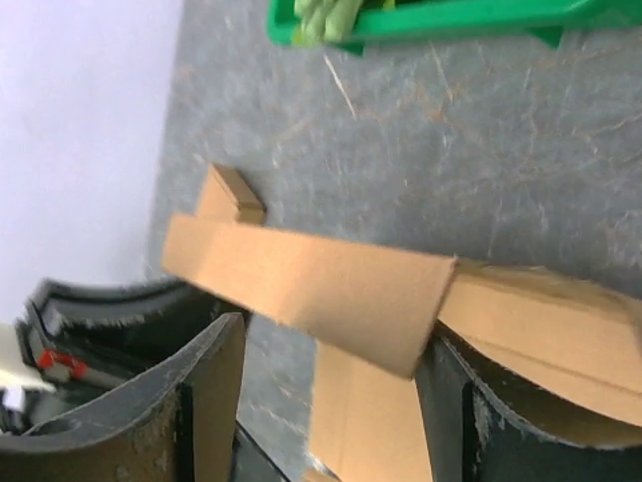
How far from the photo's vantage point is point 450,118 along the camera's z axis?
1.014 feet

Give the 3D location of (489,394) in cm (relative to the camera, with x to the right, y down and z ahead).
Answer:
(2.8, 2.6, 8.6)

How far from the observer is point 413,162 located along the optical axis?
0.332 meters

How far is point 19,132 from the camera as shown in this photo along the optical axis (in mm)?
664

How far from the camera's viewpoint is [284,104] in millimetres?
460

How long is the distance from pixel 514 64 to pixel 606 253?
0.112 metres

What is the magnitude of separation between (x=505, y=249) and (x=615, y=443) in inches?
8.89

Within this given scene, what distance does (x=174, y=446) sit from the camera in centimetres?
8.4

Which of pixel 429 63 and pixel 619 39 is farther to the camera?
pixel 429 63

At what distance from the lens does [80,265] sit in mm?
745

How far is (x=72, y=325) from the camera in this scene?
23.5cm

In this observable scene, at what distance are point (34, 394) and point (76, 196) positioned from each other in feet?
1.716

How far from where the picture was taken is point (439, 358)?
0.112 m

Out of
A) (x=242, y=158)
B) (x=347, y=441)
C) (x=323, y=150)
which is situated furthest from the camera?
(x=242, y=158)

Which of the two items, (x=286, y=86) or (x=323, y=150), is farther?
(x=286, y=86)

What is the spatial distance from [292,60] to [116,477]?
0.434 meters

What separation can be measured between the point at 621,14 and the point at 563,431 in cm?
20.7

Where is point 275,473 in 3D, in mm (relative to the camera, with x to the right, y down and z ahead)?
(-38, 194, 428)

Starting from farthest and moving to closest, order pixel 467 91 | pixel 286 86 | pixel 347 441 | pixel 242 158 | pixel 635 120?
pixel 242 158 > pixel 286 86 > pixel 347 441 > pixel 467 91 > pixel 635 120

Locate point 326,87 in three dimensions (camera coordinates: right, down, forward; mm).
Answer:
(4, -120, 412)

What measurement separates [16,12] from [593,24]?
0.652m

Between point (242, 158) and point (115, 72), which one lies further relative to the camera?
point (115, 72)

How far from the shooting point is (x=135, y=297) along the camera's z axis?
280 mm
